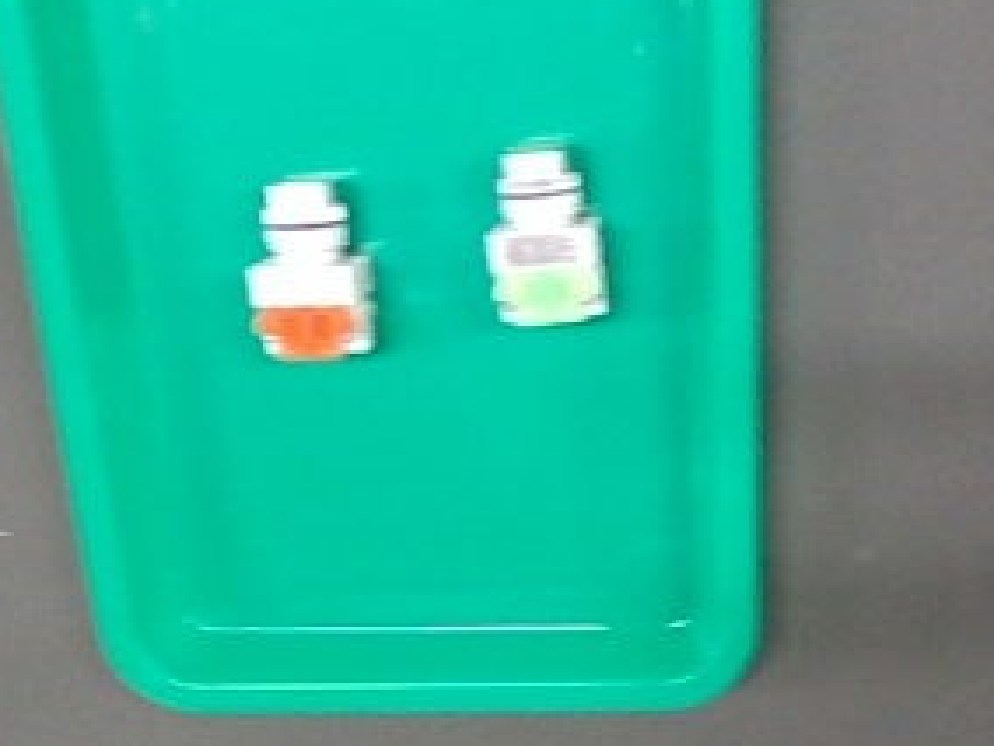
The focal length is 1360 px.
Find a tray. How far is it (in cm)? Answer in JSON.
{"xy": [481, 513], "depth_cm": 55.1}
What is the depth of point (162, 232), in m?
0.51
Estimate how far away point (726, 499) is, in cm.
51.9
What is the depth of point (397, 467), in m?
0.55
